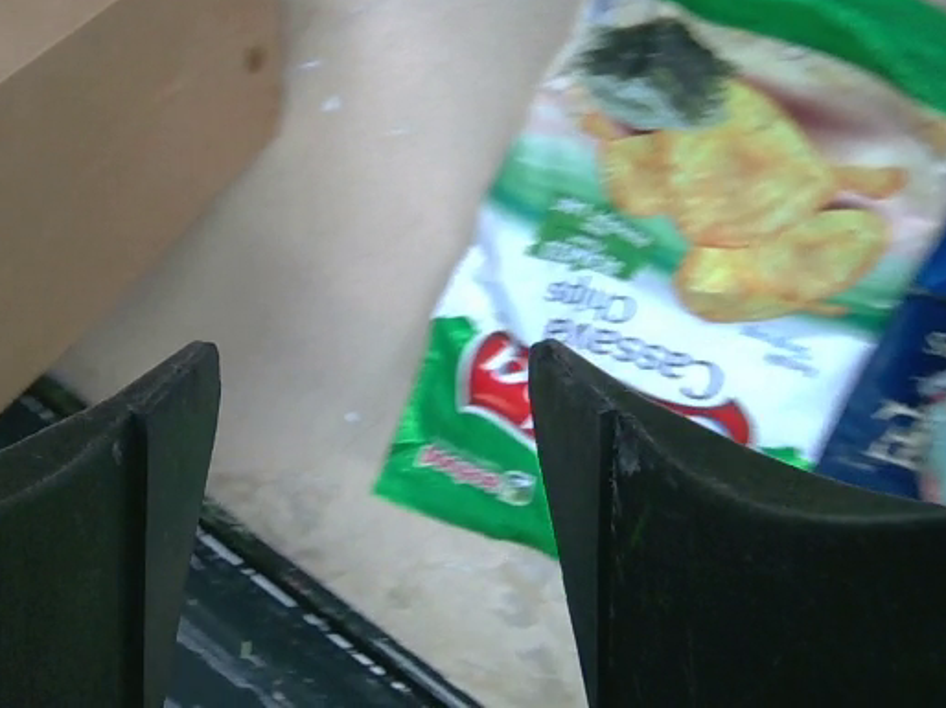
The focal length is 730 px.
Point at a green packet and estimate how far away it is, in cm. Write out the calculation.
Location: (716, 206)
Edges: (493, 182), (879, 332)
Span in pixels = √((879 - 493)² + (332 - 182)²) = 414 px
Real span ≈ 17.7 cm
Depth = focal length · real span / span in pixels = 730 · 17.7 / 414 = 31.2 cm
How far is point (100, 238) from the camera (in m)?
0.27
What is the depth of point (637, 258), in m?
0.31
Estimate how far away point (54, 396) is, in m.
0.44
